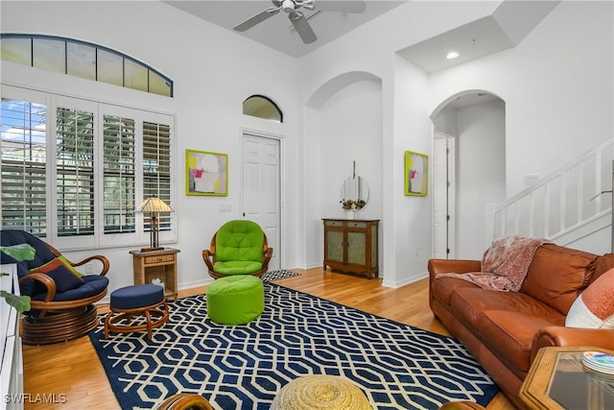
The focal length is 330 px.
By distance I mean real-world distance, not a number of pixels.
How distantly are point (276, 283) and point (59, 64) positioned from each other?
368 centimetres

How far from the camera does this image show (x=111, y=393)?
2021 mm

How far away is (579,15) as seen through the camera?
3799mm

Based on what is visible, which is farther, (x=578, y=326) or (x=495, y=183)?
(x=495, y=183)

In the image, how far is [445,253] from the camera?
20.6ft

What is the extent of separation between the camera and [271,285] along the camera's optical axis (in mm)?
4555

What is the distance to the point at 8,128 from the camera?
127 inches

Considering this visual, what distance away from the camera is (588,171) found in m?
3.73

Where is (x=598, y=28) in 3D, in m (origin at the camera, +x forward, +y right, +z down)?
(3.70, 3.28, -1.99)

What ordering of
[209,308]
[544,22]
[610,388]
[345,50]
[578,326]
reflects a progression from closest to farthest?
[610,388]
[578,326]
[209,308]
[544,22]
[345,50]

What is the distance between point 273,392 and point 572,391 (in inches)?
60.7

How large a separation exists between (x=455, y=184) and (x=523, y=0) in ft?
10.8

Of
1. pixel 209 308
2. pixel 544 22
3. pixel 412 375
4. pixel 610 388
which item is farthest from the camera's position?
pixel 544 22

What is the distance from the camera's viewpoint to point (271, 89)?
5.56 metres

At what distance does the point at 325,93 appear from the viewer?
19.0ft

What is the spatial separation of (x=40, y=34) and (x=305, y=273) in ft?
14.8

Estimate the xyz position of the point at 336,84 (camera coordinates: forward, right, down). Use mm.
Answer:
(5590, 498, -2042)

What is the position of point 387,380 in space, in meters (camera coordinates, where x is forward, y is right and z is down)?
(2.14, 0.52, 1.15)

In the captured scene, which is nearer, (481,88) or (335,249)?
(481,88)

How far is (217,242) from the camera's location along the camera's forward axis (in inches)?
172

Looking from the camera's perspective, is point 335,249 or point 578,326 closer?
point 578,326

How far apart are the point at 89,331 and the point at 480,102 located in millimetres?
6665

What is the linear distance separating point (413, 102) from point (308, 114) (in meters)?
1.90
